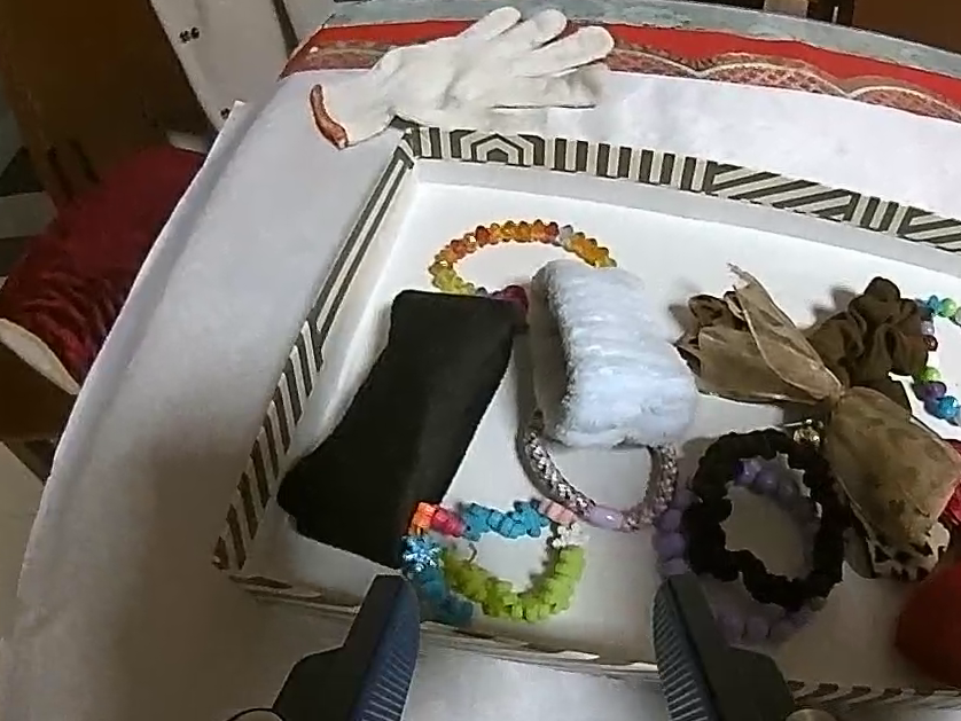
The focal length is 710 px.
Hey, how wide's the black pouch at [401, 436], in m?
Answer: 0.046 m
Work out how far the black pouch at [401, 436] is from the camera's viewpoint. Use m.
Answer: 0.236 m
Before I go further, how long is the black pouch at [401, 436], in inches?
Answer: 4.3 in
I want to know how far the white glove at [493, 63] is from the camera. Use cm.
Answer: 40.0 cm
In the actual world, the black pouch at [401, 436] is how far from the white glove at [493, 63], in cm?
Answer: 27.9 cm
